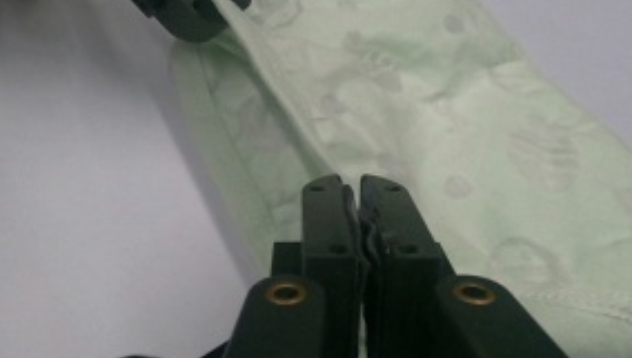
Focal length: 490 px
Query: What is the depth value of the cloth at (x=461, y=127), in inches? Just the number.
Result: 6.7
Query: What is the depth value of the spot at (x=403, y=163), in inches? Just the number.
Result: 6.1
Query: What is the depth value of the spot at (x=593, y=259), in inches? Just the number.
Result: 5.2
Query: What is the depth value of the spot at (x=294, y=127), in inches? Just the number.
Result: 5.8
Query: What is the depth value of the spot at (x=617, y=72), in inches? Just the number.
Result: 8.5
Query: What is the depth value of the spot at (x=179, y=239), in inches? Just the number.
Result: 5.6
